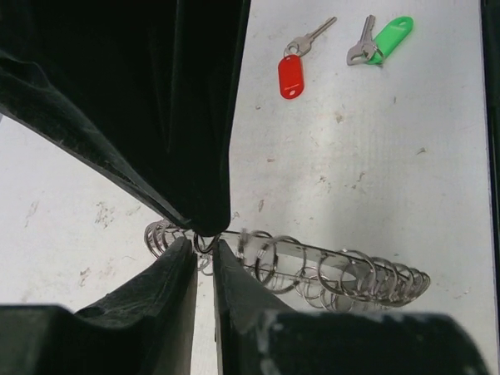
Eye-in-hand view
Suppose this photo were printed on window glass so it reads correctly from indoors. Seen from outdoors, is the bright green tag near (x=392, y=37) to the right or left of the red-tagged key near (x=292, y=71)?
left

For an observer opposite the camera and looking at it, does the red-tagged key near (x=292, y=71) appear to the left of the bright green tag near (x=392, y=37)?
no

